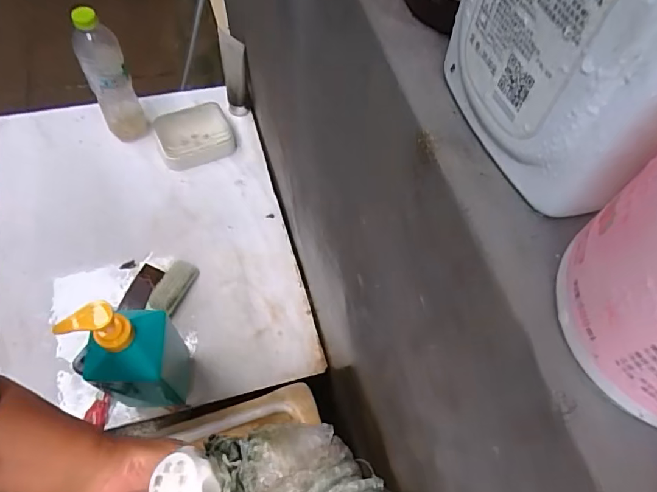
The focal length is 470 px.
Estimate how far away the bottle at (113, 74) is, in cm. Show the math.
Edges: (77, 5), (137, 139)
Real size ≈ 23.9 cm
Size in the image = √((137 - 77)² + (139 - 5)²) = 147 px
Distance from the camera = focal length · real size / size in the image = 470 · 23.9 / 147 = 76.4 cm
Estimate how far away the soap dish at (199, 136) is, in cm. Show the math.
Edges: (160, 149), (231, 125)
Real size ≈ 13.4 cm
Size in the image = √((231 - 160)² + (149 - 125)²) = 75 px
Distance from the camera = focal length · real size / size in the image = 470 · 13.4 / 75 = 84.0 cm
